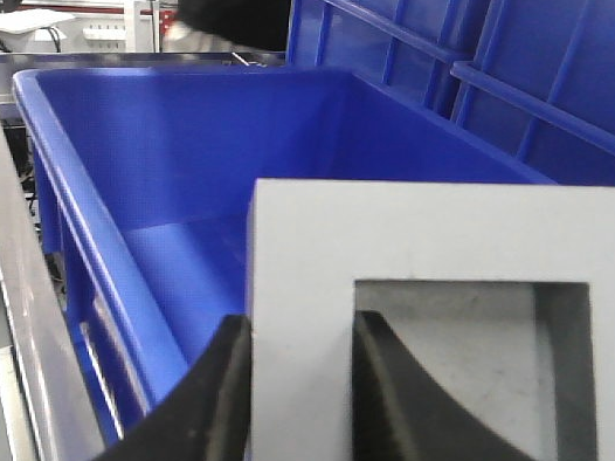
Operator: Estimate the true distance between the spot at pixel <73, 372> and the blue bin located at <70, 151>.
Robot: ~14.6cm
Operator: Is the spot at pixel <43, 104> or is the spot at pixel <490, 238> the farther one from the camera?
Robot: the spot at pixel <43, 104>
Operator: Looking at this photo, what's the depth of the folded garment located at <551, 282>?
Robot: The camera can't see the folded garment from here.
